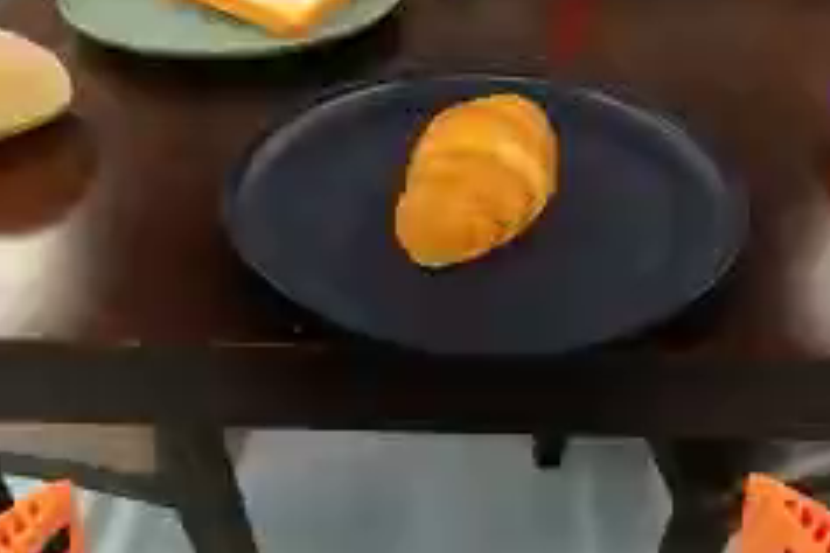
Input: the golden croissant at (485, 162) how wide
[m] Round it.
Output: around 0.07 m
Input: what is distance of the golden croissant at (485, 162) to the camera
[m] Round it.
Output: around 0.37 m
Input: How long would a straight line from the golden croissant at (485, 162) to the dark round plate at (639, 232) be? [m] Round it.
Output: around 0.08 m
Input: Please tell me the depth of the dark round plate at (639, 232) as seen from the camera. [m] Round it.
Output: around 0.39 m
